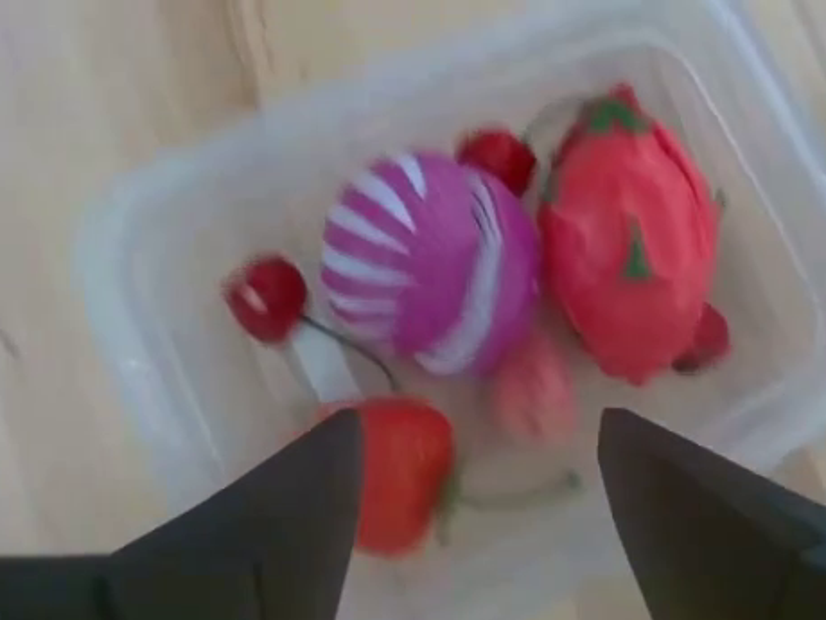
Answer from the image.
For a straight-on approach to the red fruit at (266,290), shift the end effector 2.2 in left and 0.4 in up.
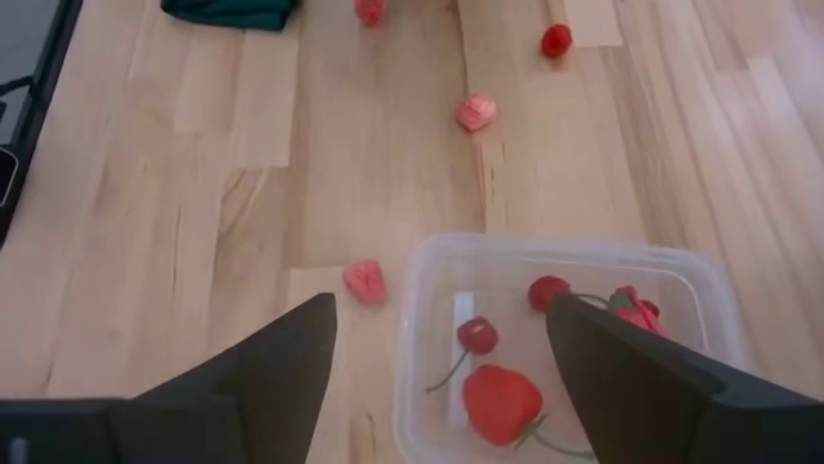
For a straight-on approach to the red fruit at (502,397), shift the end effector 1.6 in right and 4.1 in down.
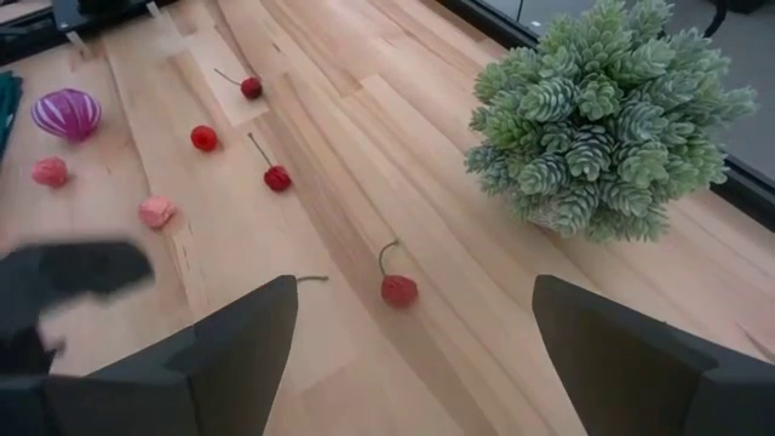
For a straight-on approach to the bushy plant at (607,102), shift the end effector 3.8 in right and 1.7 in up.
